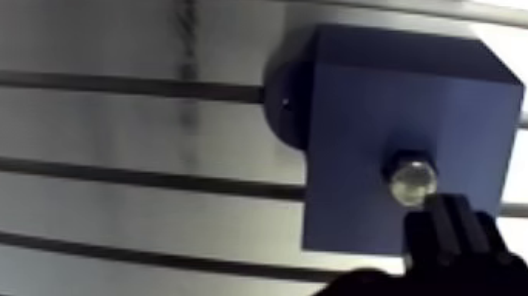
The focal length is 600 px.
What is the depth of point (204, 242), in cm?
31.0
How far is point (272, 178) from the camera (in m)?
0.293
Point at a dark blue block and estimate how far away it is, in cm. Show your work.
Location: (419, 93)
Opposite edges: (309, 137), (511, 147)
Span in the image = √((511 - 309)² + (147 - 137)²) = 202 px
Actual span ≈ 7.3 cm
Depth = focal length · actual span / span in the image = 600 · 7.3 / 202 = 21.7 cm
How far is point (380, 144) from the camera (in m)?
0.210
